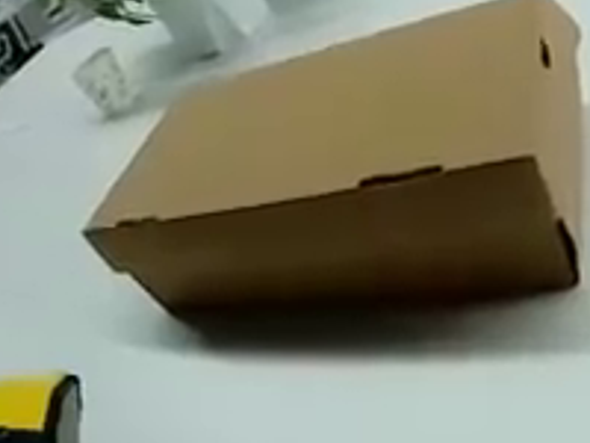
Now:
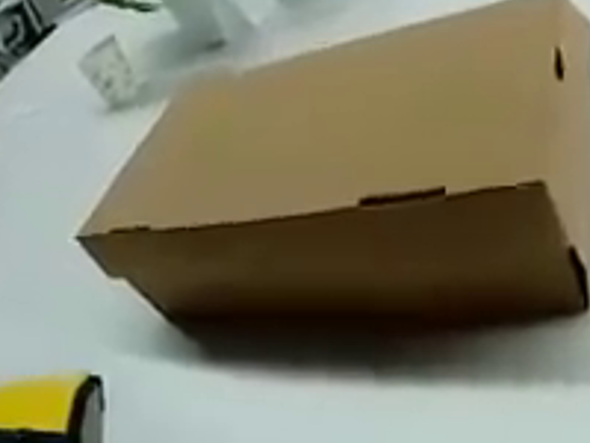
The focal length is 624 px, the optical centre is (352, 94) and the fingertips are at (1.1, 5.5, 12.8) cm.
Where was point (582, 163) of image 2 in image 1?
[569, 148]
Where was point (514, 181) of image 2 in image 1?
[506, 157]
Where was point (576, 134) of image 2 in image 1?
[563, 119]
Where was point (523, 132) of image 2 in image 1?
[512, 113]
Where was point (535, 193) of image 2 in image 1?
[526, 168]
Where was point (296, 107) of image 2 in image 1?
[294, 104]
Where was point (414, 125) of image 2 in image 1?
[407, 114]
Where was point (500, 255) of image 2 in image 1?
[491, 232]
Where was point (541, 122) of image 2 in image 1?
[529, 105]
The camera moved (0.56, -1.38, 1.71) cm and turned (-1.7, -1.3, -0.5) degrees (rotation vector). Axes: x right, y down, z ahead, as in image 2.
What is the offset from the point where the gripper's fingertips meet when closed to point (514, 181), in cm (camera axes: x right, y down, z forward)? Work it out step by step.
In image 1: (506, 157)
Lens distortion: small
With the camera's turn undone = (506, 157) rotated by (1.7, 1.3, 0.5) degrees = (520, 140)
Disparity in y = 140 − 181 = -41 px
Pixels from centre = 140 − 94 = 46 px
Depth = (focal length × move down − pixels from centre × move ahead) ÷ disparity = (624 × (-1.38) − 46 × 1.71) ÷ (-41) = (-861.12 − 78.66) ÷ (-41) = -939.78 ÷ (-41) = 22.9 cm
Right of the camera ≈ 6.1 cm
Down from the camera ≈ 3.3 cm
Offset = (right, down, depth) − fingertips = (6.1, 3.3, 22.9) − (1.1, 5.5, 12.8) = (5.0, -2.2, 10.1) cm
Between the fingers? no
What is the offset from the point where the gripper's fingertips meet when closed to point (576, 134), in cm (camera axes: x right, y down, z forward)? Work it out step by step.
In image 1: (563, 119)
Lens distortion: small
With the camera's turn undone = (563, 119) rotated by (1.7, 1.3, 0.5) degrees = (579, 103)
Disparity in y = 103 − 134 = -31 px
Pixels from centre = 103 − 94 = 9 px
Depth = (focal length × move down − pixels from centre × move ahead) ÷ disparity = (624 × (-1.38) − 9 × 1.71) ÷ (-31) = (-861.12 − 15.39) ÷ (-31) = -876.51 ÷ (-31) = 28.3 cm
Right of the camera ≈ 10.6 cm
Down from the camera ≈ 1.9 cm
Offset = (right, down, depth) − fingertips = (10.6, 1.9, 28.3) − (1.1, 5.5, 12.8) = (9.5, -3.6, 15.5) cm
Between the fingers? no
